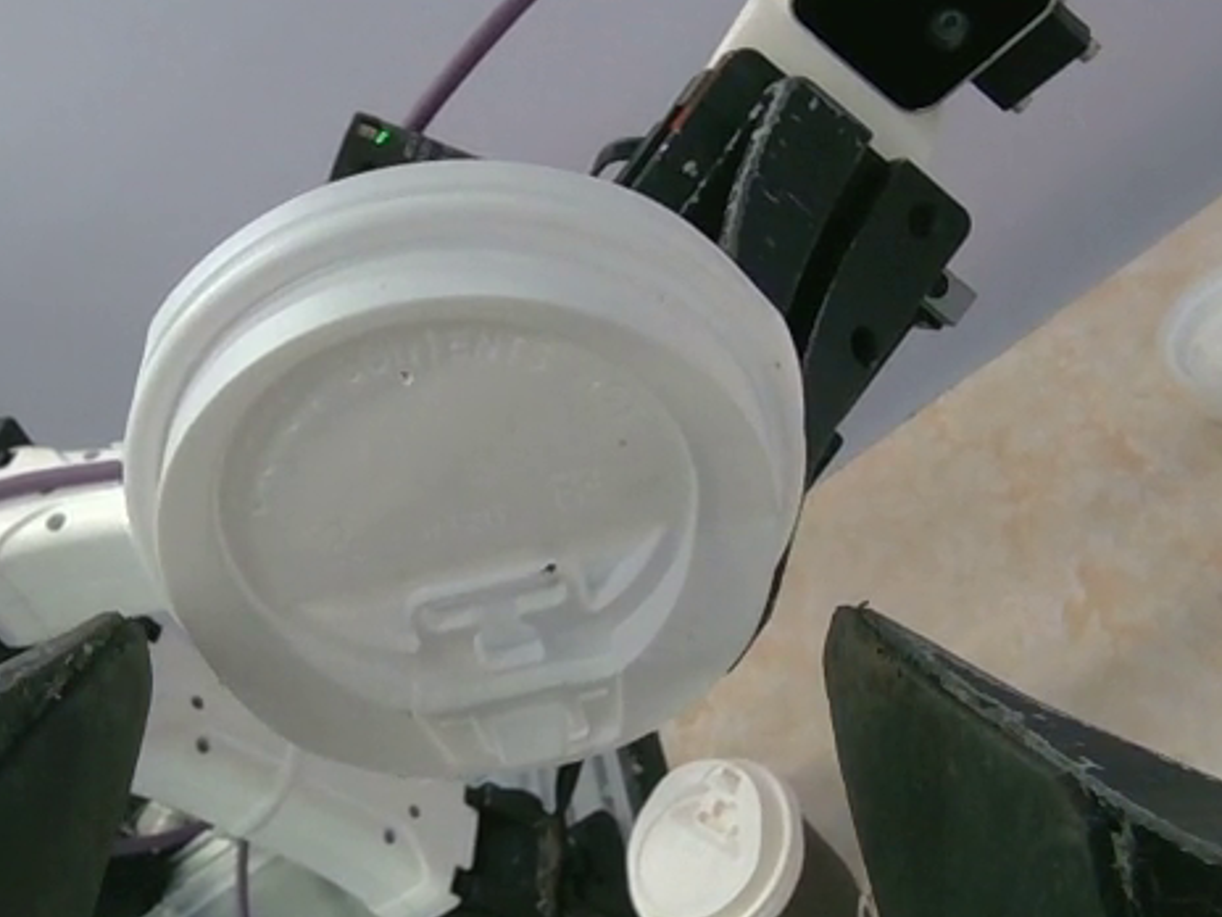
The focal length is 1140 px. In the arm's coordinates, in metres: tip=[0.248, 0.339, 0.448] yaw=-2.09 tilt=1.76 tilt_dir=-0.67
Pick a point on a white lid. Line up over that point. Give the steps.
White lid: pixel (464, 420)
Spot straight below the gripper: (486, 631)
Offset right in the picture ≈ 0.018 m
Offset up in the picture ≈ 0.000 m
Picture right, in the arm's axes = (cos(yaw), sin(yaw)) = (cos(-2.09), sin(-2.09)) = (-0.496, -0.868)
Picture up, in the arm's axes = (-sin(yaw), cos(yaw)) = (0.868, -0.496)
Move = offset right × picture right + offset up × picture up = 0.018 × (-0.496, -0.868) + 0.000 × (0.868, -0.496) = (-0.009, -0.016) m
New position = tip + move = (0.248, 0.339) + (-0.009, -0.016) = (0.239, 0.323) m
Length of the move = √((-0.009)² + (-0.016)²) = 0.018 m
Already lined up (within 0.02 m)? 0.018 < 0.02, so yes
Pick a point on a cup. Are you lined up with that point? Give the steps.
Cup: pixel (743, 889)
Spot straight below the gripper: (486, 631)
Offset right in the picture ≈ -0.119 m (as if seen from straight overhead; perspective puts the point's pixel right of the landing spot)
Offset up in the picture ≈ 0.178 m (as if seen from straight overhead; perspective puts the point's pixel below the landing spot)
Picture right, in the arm's axes = (cos(yaw), sin(yaw)) = (cos(-2.09), sin(-2.09)) = (-0.496, -0.868)
Picture up, in the arm's axes = (-sin(yaw), cos(yaw)) = (0.868, -0.496)
Move = offset right × picture right + offset up × picture up = -0.119 × (-0.496, -0.868) + 0.178 × (0.868, -0.496) = (0.214, 0.015) m
New position = tip + move = (0.248, 0.339) + (0.214, 0.015) = (0.462, 0.354) m
Length of the move = √(0.214² + 0.015²) = 0.215 m
Lined up (within 0.02 m)? 0.215 ≥ 0.02, so no
